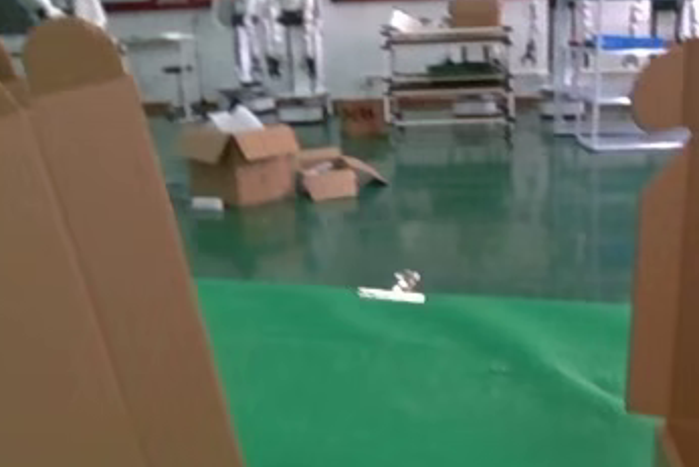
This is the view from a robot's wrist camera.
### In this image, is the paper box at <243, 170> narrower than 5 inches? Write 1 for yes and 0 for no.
0

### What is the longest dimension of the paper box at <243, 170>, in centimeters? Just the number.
38.0

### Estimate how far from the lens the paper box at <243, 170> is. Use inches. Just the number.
105.0

